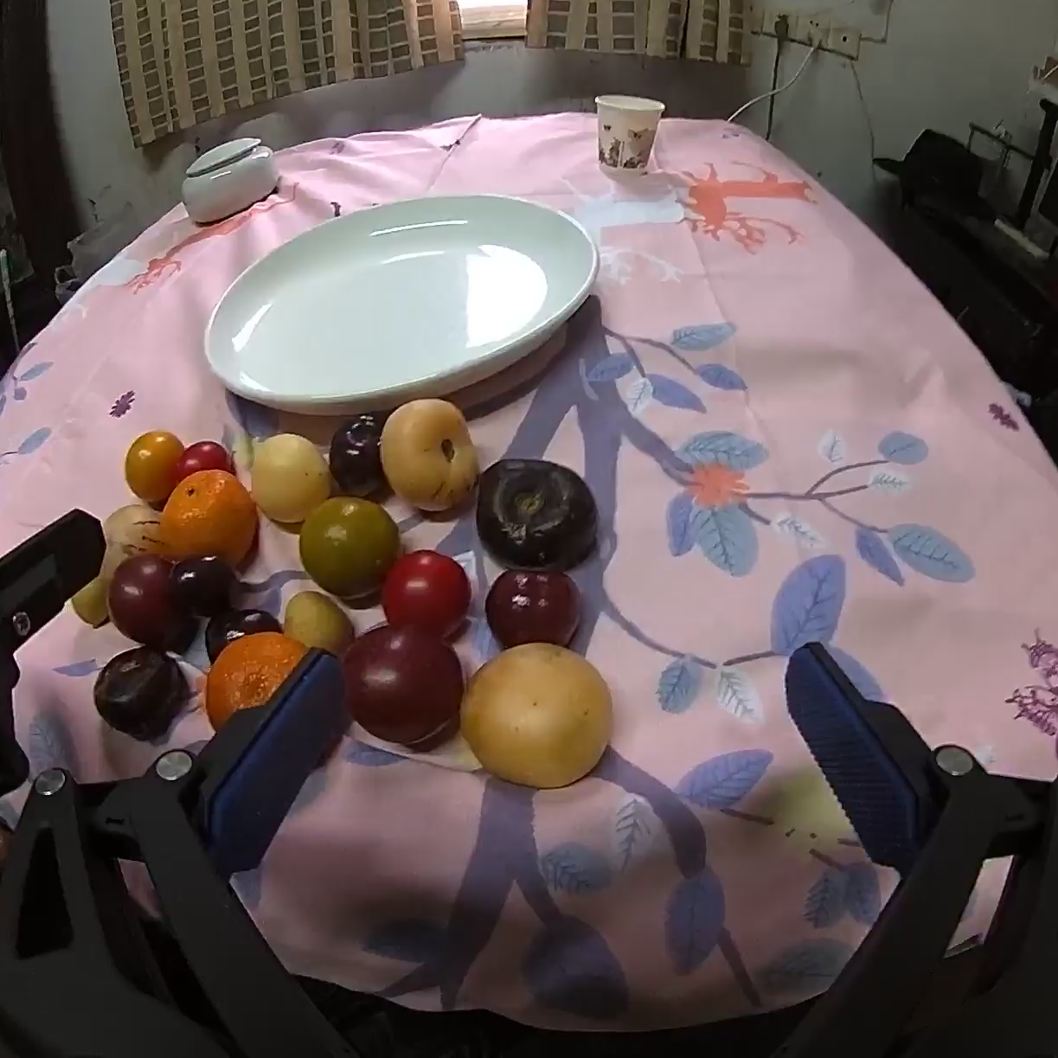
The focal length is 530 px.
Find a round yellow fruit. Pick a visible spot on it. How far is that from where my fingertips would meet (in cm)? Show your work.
Where the fingertips would meet: pixel (572, 645), depth ≈ 12.9 cm
Round yellow fruit: pixel (427, 446), depth ≈ 20.2 cm
Forward = object depth - fingertip depth = 20.2 - 12.9 = 7.3 cm
Right of the fingertips ≈ -5.6 cm
Down from the fingertips ≈ -5.7 cm
Distance = sqrt(forward^2 + right^2 + down^2) = sqrt(7.3^2 + (-5.6)^2 + (-5.7)^2) = 10.8 cm
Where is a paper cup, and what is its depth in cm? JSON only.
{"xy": [629, 122], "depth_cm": 43.7}
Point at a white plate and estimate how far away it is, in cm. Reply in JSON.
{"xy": [384, 306], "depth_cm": 31.9}
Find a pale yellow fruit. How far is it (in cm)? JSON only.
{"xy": [538, 708], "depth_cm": 14.1}
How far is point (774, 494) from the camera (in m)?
0.22
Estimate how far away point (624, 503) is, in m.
0.22
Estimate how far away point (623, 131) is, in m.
0.45
